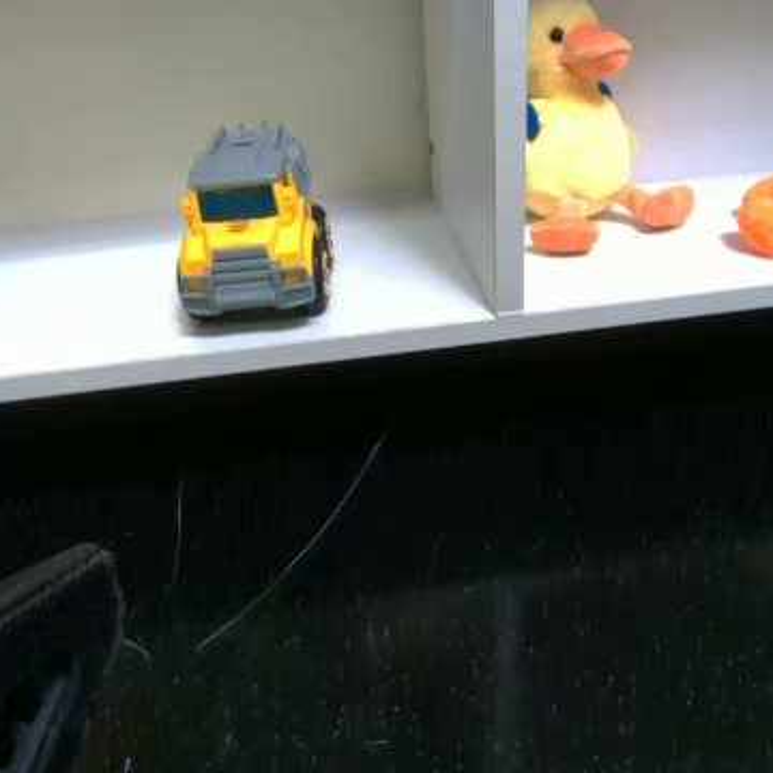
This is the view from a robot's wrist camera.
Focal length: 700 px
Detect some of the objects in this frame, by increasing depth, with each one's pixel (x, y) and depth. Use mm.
1. yellow toy truck: [256, 237]; 293 mm
2. yellow duck plush toy: [580, 149]; 350 mm

